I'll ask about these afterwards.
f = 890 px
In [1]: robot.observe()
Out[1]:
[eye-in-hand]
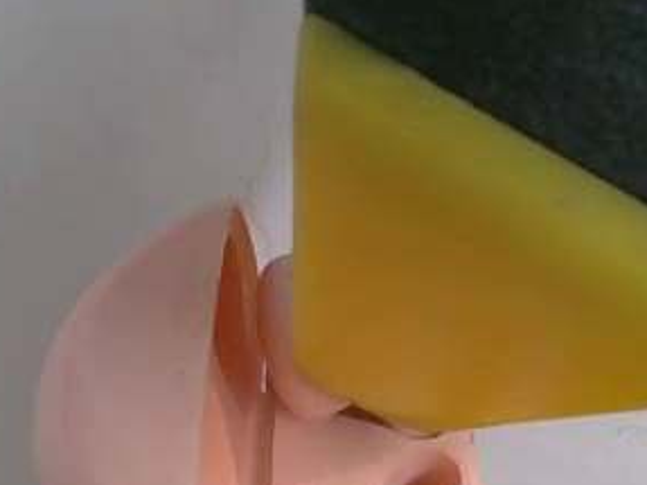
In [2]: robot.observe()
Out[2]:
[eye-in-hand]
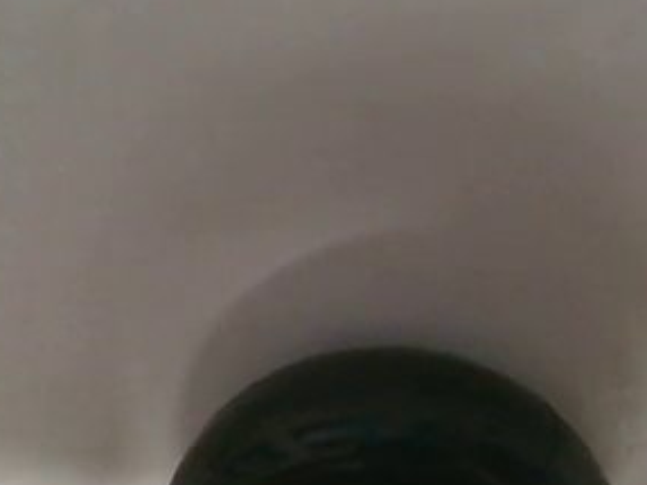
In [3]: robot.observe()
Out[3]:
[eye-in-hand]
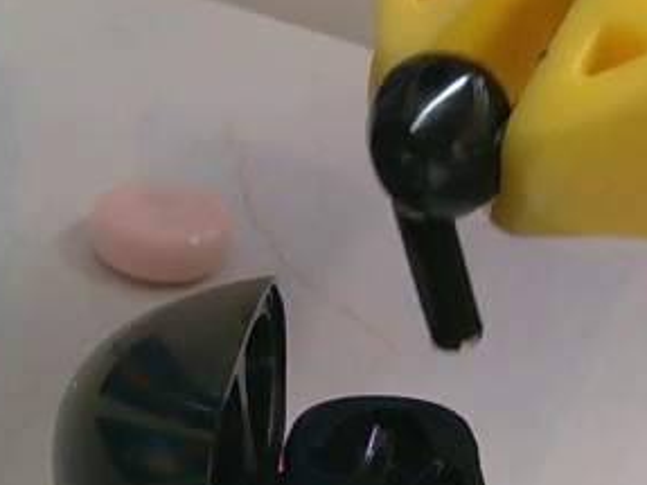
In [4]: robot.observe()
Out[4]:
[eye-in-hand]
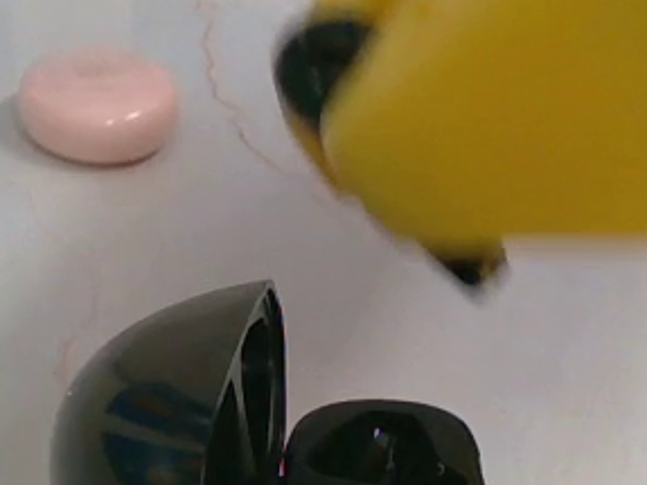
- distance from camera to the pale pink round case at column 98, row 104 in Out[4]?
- About 0.277 m.
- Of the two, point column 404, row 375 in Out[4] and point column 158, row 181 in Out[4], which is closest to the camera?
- Point column 404, row 375 in Out[4].
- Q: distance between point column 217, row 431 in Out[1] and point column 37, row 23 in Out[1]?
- About 0.260 m.
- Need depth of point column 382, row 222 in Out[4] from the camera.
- About 0.081 m.
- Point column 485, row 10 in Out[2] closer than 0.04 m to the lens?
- Nope.
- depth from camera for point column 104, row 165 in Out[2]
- About 0.092 m.
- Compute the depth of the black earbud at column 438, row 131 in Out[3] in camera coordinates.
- About 0.079 m.
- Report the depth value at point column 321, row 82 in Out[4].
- About 0.092 m.
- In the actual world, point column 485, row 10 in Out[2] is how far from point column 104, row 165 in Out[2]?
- About 0.041 m.
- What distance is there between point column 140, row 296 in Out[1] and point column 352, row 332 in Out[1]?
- About 0.021 m.
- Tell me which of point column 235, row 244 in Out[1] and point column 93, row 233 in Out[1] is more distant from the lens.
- Point column 93, row 233 in Out[1].
